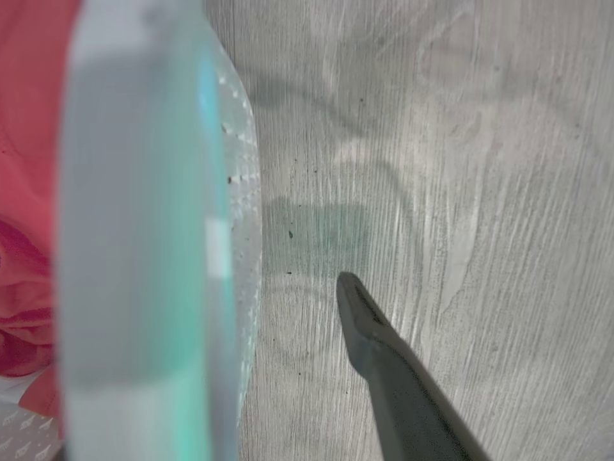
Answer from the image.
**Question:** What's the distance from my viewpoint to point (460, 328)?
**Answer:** 21.0 centimeters

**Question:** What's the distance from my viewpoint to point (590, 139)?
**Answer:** 17.8 centimeters

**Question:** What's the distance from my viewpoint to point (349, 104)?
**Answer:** 18.1 centimeters

